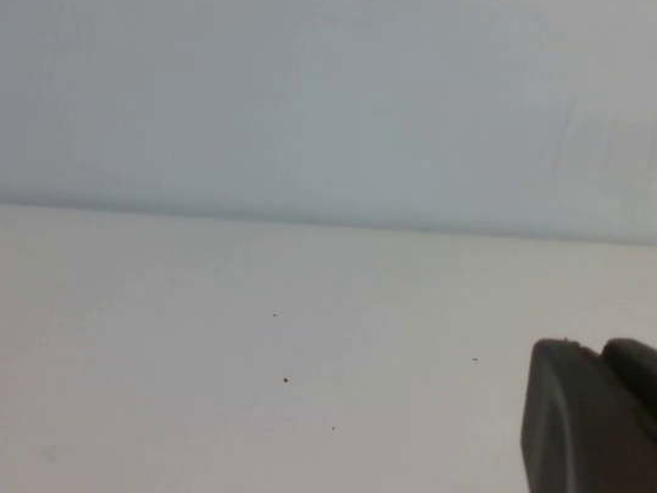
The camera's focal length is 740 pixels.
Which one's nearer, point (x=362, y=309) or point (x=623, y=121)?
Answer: point (x=362, y=309)
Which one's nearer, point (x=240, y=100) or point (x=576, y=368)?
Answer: point (x=576, y=368)
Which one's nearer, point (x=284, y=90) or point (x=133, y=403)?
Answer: point (x=133, y=403)
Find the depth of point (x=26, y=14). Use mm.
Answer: 644
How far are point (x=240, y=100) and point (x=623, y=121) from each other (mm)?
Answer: 355
